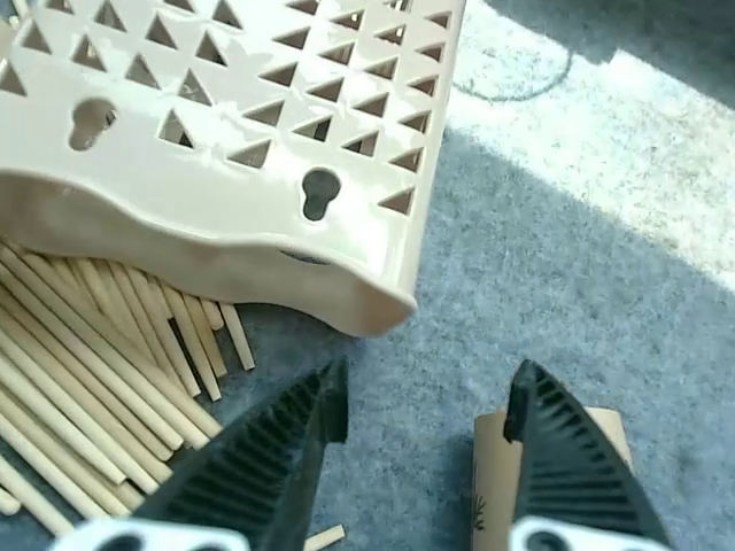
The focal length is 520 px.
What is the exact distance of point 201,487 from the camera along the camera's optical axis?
3.35 inches

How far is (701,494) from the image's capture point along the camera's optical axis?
8.98 inches

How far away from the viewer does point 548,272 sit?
0.25 meters

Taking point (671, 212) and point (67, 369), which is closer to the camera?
point (67, 369)

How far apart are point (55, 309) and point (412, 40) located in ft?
0.55

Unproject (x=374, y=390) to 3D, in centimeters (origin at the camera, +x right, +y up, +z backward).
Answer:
(-0.2, -4.9, -21.9)

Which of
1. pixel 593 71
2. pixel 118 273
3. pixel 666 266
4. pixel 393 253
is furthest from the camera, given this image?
pixel 593 71

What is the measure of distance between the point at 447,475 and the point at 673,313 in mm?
136

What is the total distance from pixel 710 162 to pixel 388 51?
0.20m

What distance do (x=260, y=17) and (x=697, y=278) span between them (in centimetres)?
23.3

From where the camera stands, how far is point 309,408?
10.8 centimetres

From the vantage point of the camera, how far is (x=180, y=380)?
0.20 m

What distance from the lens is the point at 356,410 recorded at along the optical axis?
0.706 ft

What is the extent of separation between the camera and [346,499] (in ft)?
0.67

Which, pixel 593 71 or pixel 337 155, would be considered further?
pixel 593 71

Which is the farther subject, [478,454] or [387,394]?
[387,394]

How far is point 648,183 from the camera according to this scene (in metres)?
0.27

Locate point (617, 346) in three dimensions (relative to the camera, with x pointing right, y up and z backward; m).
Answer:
(0.110, -0.033, -0.242)

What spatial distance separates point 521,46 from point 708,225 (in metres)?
0.14

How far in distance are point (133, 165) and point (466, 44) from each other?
0.20 metres

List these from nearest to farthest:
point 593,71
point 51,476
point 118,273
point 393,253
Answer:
point 393,253
point 51,476
point 118,273
point 593,71

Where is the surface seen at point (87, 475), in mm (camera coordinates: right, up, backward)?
(-106, -72, -187)

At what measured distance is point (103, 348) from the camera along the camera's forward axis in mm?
196
